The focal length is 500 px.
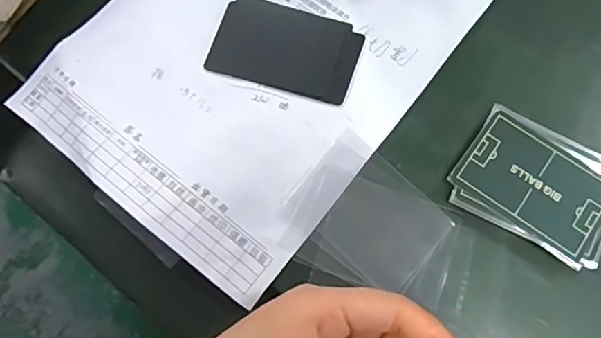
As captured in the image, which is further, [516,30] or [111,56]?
[111,56]

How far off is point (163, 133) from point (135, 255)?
7.7 centimetres

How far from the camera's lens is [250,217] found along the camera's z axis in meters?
0.312

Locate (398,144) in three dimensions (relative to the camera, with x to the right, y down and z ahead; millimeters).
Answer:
(62, -15, 308)

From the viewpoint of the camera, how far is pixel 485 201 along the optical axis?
27.8 cm

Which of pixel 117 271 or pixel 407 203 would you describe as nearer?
pixel 407 203

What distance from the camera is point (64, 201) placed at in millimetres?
348

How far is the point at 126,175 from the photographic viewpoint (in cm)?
32.8

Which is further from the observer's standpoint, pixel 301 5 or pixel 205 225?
pixel 301 5

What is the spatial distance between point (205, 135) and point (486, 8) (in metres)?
0.203

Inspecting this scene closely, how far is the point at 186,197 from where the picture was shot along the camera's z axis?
12.49 inches

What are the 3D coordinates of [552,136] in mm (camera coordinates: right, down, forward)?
(154, -20, 286)

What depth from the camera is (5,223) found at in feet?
4.018

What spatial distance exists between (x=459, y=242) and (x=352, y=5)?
0.176m

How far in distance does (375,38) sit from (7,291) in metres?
1.112

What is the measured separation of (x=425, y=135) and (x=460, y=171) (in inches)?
1.40

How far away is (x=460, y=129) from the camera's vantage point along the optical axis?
304 millimetres

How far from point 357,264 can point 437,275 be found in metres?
0.047

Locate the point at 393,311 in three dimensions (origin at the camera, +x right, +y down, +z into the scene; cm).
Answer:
(4.2, 6.3, 22.2)

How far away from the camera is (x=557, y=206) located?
26.9 cm

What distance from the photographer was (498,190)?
10.91 inches
